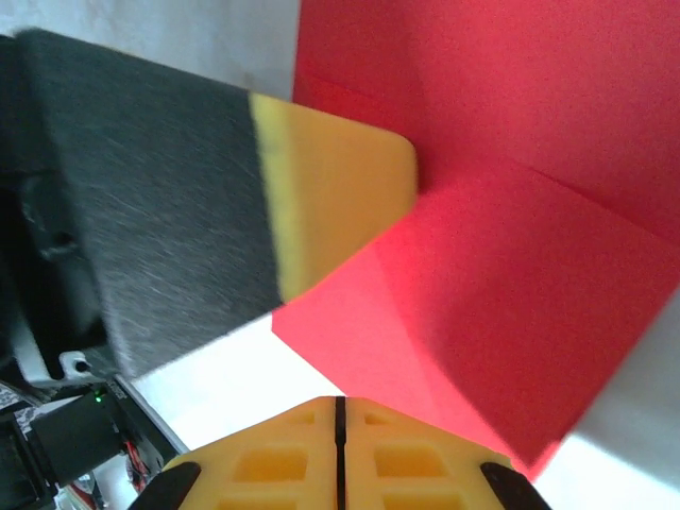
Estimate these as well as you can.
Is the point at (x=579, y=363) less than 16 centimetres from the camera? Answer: yes
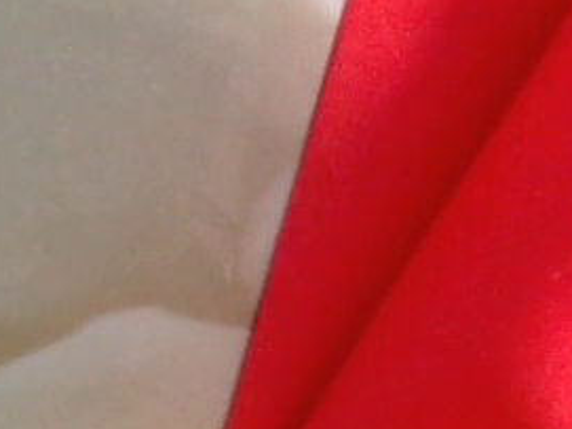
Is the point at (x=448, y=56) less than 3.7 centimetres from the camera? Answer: no
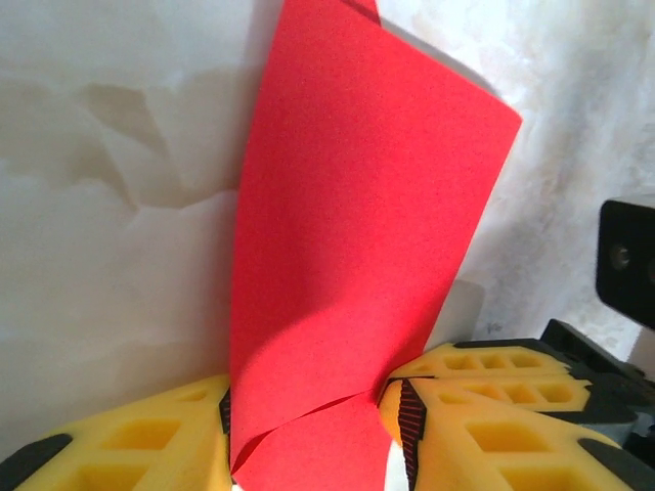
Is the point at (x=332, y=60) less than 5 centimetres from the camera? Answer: no
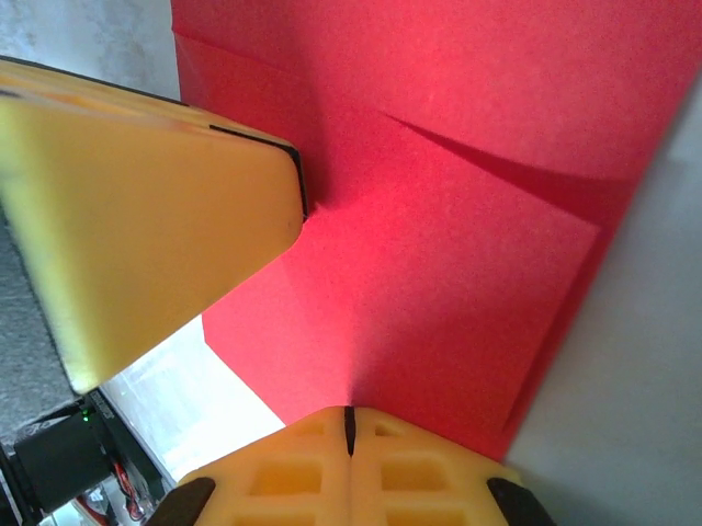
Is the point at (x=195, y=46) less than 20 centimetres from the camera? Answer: yes
